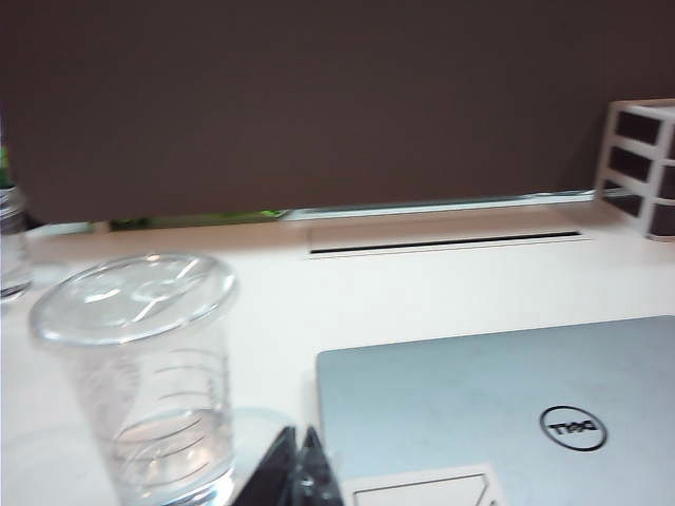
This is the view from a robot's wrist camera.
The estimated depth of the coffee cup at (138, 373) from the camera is 8.7 inches.
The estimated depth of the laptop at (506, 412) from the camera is 12.8 inches.
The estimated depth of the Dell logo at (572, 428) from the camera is 12.2 inches.
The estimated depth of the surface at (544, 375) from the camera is 14.1 inches.
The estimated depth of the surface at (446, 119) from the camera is 27.3 inches.
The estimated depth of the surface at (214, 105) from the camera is 26.1 inches.
